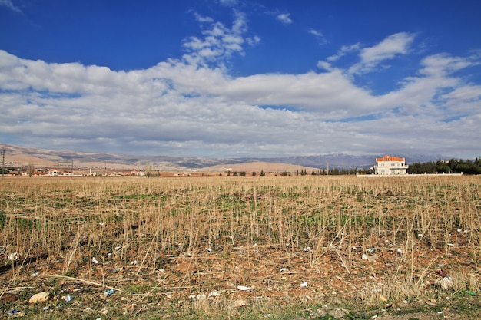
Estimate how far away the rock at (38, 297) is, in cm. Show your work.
Opposite edges: (29, 299), (49, 296)
Physical size ~ 31.3 cm
Apparent size = sqrt((49 - 29)**2 + (299 - 296)**2) = 20 px
Focal length ~ 330 px
Distance from the camera = focal length * physical size / apparent size = 330 * 31.3 / 20 = 516.5 cm
